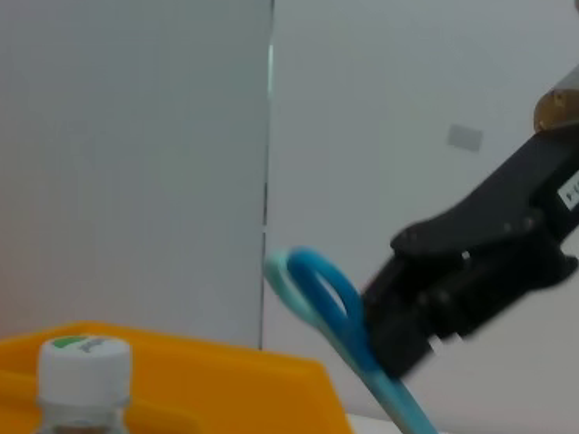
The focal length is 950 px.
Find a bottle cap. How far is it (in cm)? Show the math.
Position in the image: (85, 372)
Opposite edges: (38, 371), (130, 371)
Size in pixels = 130 - 38 = 92 px
Physical size ~ 3.0 cm
Distance = focal length * physical size / size in pixels = 950 * 3.0 / 92 = 31.0 cm
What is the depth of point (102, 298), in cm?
73.1
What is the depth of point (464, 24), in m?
0.874
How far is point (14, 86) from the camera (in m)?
0.643
